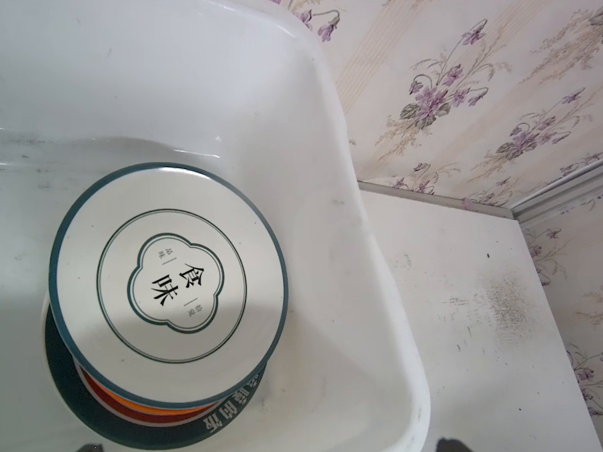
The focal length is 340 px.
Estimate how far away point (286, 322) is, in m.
0.314
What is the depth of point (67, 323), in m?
0.215
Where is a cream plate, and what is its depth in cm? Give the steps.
Location: (166, 277)
Opposite edges: (168, 164), (168, 407)
Size in pixels = 407 − 164 = 243 px
Physical size ≈ 17.6 cm
Depth = focal length × physical size ÷ size in pixels = 340 × 17.6 ÷ 243 = 24.6 cm
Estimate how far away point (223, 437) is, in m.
0.286
